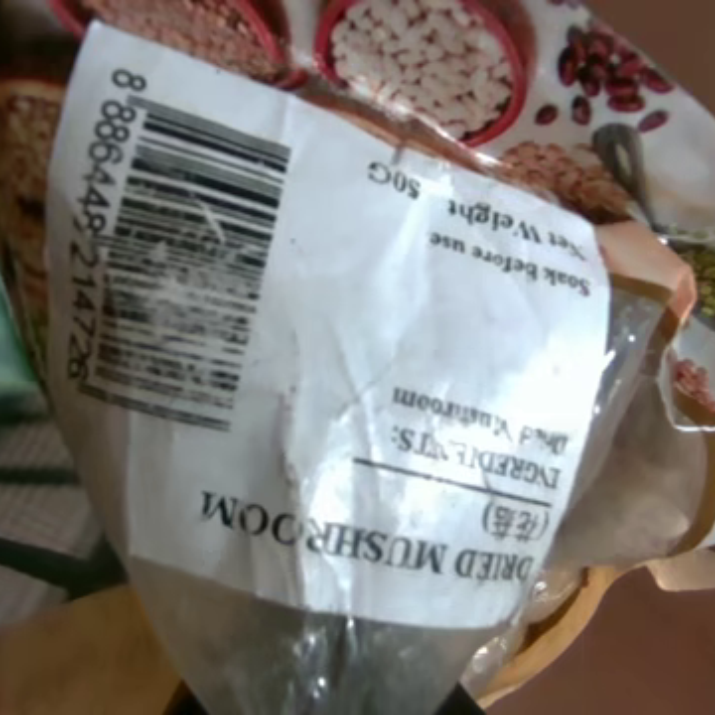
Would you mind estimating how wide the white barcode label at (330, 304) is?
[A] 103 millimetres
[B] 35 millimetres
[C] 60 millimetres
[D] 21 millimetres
C
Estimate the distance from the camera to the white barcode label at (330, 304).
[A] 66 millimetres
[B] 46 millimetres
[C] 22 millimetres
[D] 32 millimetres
A
